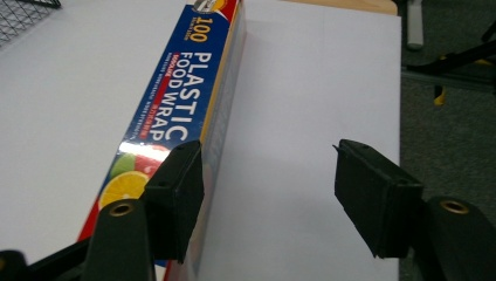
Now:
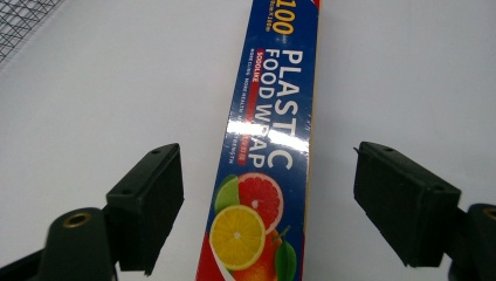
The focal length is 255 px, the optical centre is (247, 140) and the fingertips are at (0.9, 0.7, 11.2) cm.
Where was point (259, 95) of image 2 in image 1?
[168, 86]
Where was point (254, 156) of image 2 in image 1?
[154, 132]
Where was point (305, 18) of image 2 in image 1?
[218, 30]
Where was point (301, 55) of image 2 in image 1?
[209, 56]
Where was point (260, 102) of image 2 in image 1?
[168, 91]
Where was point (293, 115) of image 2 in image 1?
[194, 99]
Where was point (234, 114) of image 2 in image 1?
[145, 100]
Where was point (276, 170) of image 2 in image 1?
[171, 141]
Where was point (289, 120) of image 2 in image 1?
[190, 103]
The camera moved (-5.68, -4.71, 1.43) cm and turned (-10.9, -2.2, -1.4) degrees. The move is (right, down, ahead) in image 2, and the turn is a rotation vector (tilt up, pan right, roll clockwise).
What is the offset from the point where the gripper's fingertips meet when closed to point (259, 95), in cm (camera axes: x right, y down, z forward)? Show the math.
In image 1: (168, 86)
Lens distortion: small
Without the rotation = (168, 86) rotated by (10.9, 2.2, 1.4) degrees = (176, 32)
Shift in x = 176 - 259 = -83 px
Pixels from centre = 176 - 247 = -71 px
Depth = (focal length × move right - pixels from centre × move ahead) / shift = (255 × (-5.68) - (-71) × 1.43) / (-83) = (-1448.4 - (-101.53)) / (-83) = -1346.87 / (-83) = 16.2 cm
Right of the camera = (x - centre x) × depth / focal length = (259 - 247) × 16.2 / 255 = 0.8 cm
Down from the camera = (y - centre y) × depth / focal length = (95 - 140) × 16.2 / 255 = -2.9 cm
From the fingertips = (right, down, depth) - fingertips = (0.8, -2.9, 16.2) - (0.9, 0.7, 11.2) = (-0.1, -3.6, 5.0) cm
Is that point where the fingertips would close? no
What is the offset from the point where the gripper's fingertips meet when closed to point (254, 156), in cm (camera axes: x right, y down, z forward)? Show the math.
In image 1: (154, 132)
Lens distortion: small
Without the rotation = (154, 132) rotated by (10.9, 2.2, 1.4) degrees = (164, 81)
Shift in x = 164 - 254 = -90 px
Pixels from centre = 164 - 247 = -83 px
Depth = (focal length × move right - pixels from centre × move ahead) / shift = (255 × (-5.68) - (-83) × 1.43) / (-90) = (-1448.4 - (-118.69)) / (-90) = -1329.71 / (-90) = 14.8 cm
Right of the camera = (x - centre x) × depth / focal length = (254 - 247) × 14.8 / 255 = 0.4 cm
Down from the camera = (y - centre y) × depth / focal length = (156 - 140) × 14.8 / 255 = 0.9 cm
From the fingertips = (right, down, depth) - fingertips = (0.4, 0.9, 14.8) - (0.9, 0.7, 11.2) = (-0.5, 0.2, 3.6) cm
Is that point where the fingertips would close? no
